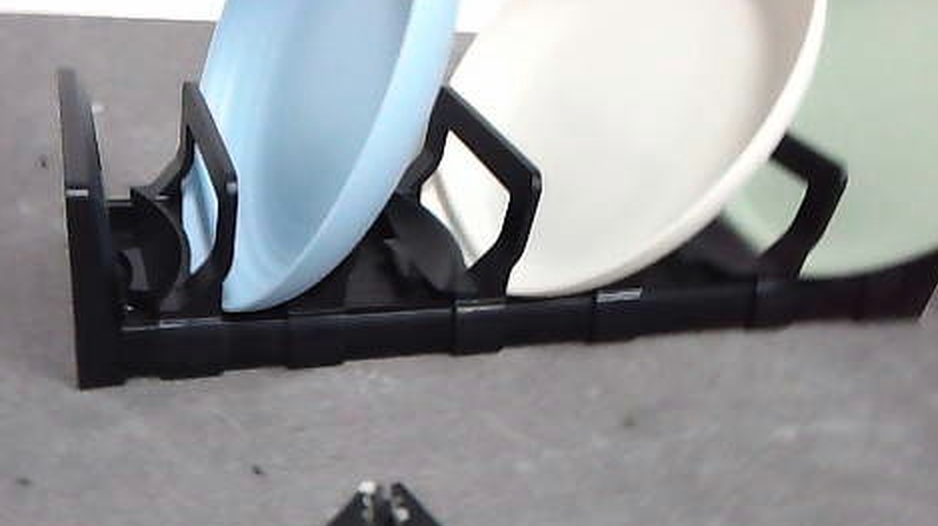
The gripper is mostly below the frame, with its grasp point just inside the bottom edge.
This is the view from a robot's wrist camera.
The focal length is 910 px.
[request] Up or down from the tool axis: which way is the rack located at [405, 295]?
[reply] down
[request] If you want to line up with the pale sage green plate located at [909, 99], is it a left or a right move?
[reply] right
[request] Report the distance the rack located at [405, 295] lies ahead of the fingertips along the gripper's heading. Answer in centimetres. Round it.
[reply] 26
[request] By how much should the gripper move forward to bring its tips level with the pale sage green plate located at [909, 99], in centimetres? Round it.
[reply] 35
